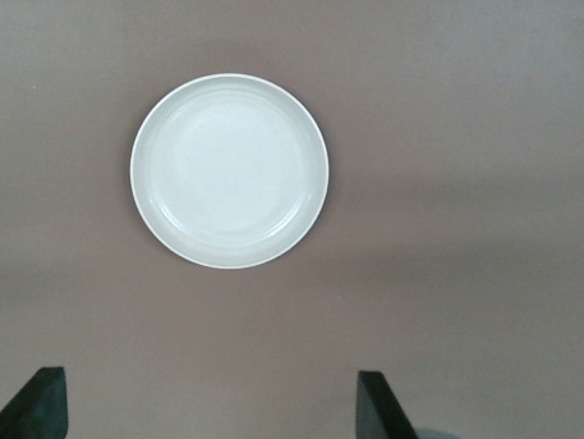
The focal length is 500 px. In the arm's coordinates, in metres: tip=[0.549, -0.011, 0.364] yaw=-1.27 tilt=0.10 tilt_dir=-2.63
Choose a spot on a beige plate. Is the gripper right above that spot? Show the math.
Beige plate: pixel (230, 172)
Spot straight below the gripper: (227, 186)
Gap right in the picture: about 0.004 m
Gap up in the picture: about 0.016 m
Picture right, in the arm's axes = (cos(yaw), sin(yaw)) = (cos(-1.27), sin(-1.27)) = (0.296, -0.955)
Picture up, in the arm's axes = (-sin(yaw), cos(yaw)) = (0.955, 0.296)
Move = gap right * picture right + gap up * picture up = 0.004 * (0.296, -0.955) + 0.016 * (0.955, 0.296) = (0.016, 0.001) m
New position = tip + move = (0.549, -0.011) + (0.016, 0.001) = (0.565, -0.010) m
Length of the move = sqrt(0.016^2 + 0.001^2) = 0.016 m
Lined up (within 0.02 m)? 0.016 < 0.02, so yes
